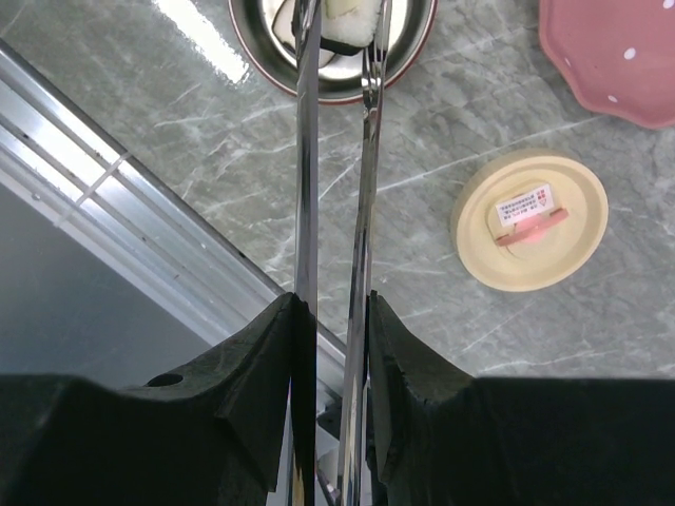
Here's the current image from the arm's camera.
The bowl seen at (403, 63) is at a depth of 251 mm.
The spot at (56, 317) is at a depth of 384 mm.
The spot at (45, 193) is at a depth of 326 mm.
The spot at (46, 142) is at a depth of 308 mm.
